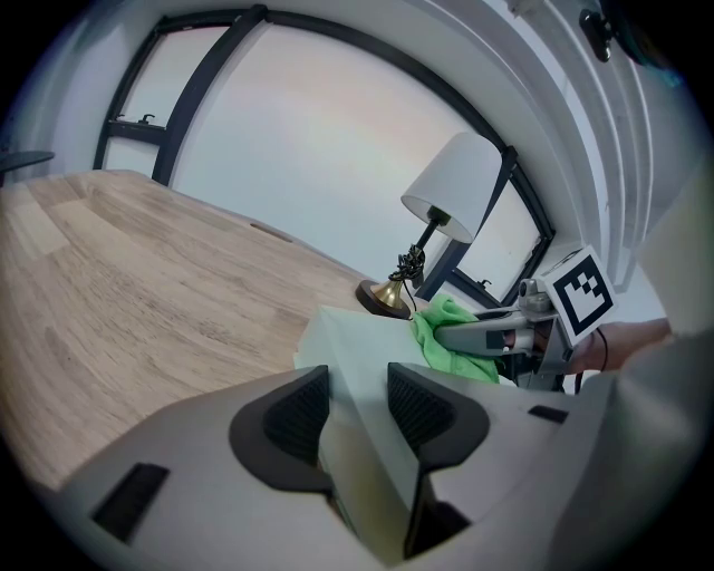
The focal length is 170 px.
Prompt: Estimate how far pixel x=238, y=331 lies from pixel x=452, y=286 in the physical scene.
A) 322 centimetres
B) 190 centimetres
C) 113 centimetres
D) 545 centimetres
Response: C

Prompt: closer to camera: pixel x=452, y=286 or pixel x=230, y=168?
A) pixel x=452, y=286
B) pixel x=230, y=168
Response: B

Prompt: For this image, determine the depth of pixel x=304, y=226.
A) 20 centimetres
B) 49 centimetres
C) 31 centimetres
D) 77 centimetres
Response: D

